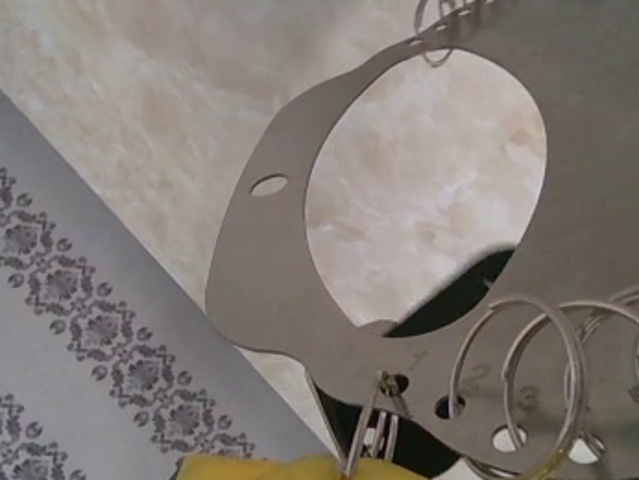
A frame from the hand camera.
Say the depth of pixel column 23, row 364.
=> The camera is separated from pixel column 23, row 364 by 27.0 in.
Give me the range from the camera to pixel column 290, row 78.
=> The image puts pixel column 290, row 78 at a depth of 14.5 in.
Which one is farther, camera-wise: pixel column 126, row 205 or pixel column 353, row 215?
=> In terms of distance to the camera, between pixel column 126, row 205 and pixel column 353, row 215 the larger belongs to pixel column 126, row 205.
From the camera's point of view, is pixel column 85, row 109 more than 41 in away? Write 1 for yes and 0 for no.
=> 0
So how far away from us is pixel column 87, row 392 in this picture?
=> The estimated depth of pixel column 87, row 392 from the camera is 27.6 in.
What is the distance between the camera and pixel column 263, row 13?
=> The camera sees pixel column 263, row 13 at a depth of 13.8 in.
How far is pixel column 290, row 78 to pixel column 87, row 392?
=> The actual distance between pixel column 290, row 78 and pixel column 87, row 392 is close to 17.8 in.
